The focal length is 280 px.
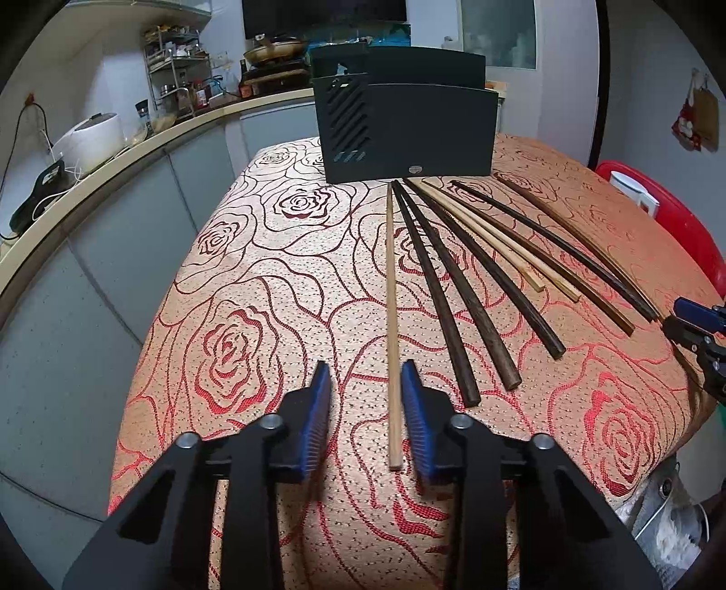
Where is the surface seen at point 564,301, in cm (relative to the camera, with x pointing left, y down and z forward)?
(-13.6, 0.0, 15.3)

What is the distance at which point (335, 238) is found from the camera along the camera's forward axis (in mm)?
217

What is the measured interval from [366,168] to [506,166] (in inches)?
8.64

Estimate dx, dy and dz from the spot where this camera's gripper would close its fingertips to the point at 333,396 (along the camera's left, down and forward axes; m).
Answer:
(0.013, 0.010, -0.006)

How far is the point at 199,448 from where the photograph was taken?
63mm

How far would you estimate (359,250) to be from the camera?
20.2 centimetres

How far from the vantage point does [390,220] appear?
22.2cm

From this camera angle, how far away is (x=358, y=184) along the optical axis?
0.295 meters

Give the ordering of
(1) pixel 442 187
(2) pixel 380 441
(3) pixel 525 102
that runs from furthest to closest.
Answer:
(3) pixel 525 102 > (1) pixel 442 187 > (2) pixel 380 441

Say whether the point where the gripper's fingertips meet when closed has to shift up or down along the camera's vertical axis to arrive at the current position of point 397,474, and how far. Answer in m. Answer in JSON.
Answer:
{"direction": "down", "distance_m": 0.035}

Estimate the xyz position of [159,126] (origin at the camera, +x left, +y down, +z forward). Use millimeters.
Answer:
(878, -756, 786)

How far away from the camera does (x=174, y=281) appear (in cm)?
19.7

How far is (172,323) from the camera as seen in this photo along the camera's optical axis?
16.3cm

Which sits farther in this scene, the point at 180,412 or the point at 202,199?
the point at 202,199

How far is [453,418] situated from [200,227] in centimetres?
96.3

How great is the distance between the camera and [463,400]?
0.116 metres

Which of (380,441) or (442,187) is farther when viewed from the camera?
(442,187)

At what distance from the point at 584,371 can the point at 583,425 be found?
0.111 feet

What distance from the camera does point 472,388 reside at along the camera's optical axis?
0.380ft

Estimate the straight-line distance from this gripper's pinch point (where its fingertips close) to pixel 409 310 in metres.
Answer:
0.049

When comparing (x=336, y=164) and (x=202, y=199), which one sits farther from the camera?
(x=202, y=199)

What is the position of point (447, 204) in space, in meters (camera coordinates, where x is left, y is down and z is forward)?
(-0.079, -0.091, 0.241)

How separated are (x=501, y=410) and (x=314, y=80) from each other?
0.311 m

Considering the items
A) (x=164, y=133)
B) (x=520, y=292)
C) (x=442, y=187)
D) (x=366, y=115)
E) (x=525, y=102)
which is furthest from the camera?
(x=525, y=102)

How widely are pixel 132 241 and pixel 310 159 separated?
471mm

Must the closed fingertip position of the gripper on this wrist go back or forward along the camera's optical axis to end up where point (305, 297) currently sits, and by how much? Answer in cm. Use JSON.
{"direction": "forward", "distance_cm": 4.1}

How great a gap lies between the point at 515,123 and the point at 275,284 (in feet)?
3.876
